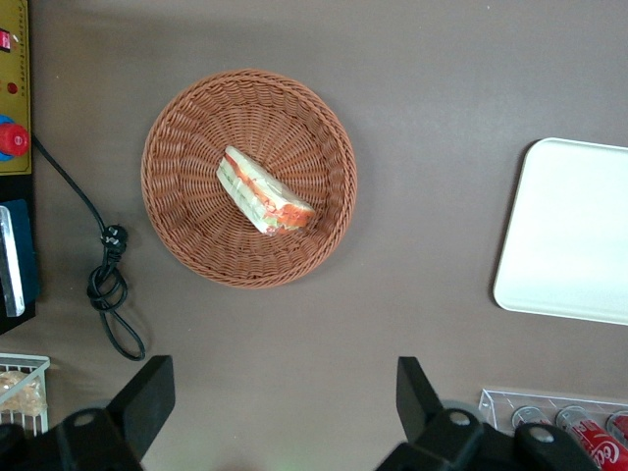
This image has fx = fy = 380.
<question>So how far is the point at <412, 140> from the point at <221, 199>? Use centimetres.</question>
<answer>Around 29.2 centimetres.</answer>
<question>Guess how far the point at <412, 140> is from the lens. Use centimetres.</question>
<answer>55.2 centimetres, roughly.</answer>
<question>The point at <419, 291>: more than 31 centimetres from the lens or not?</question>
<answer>Yep</answer>
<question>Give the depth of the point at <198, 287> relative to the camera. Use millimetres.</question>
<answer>Roughly 601 millimetres.</answer>
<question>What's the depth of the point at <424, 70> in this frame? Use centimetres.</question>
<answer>The camera is 53.3 centimetres from the point at <424, 70>.</answer>
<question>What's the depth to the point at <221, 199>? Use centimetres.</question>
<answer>The camera is 56.0 centimetres from the point at <221, 199>.</answer>
